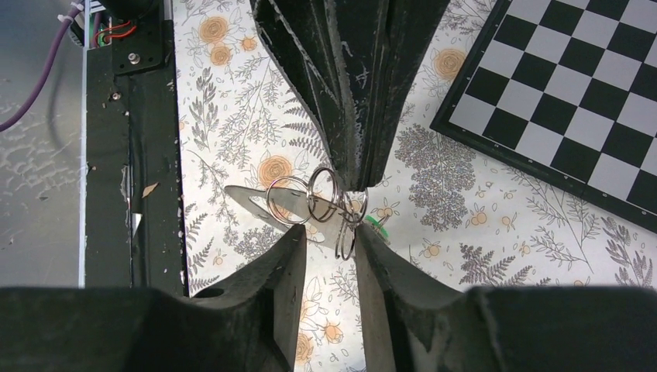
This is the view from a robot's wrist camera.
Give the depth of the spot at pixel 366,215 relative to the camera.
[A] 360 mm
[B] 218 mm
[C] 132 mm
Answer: A
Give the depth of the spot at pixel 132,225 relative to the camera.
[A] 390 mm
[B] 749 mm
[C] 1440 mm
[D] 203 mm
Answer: A
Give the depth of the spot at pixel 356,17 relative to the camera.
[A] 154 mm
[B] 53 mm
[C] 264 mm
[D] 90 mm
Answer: D
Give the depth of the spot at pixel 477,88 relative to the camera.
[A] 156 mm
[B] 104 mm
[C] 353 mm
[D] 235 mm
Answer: C
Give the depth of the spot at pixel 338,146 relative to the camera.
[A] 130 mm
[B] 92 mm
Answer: A
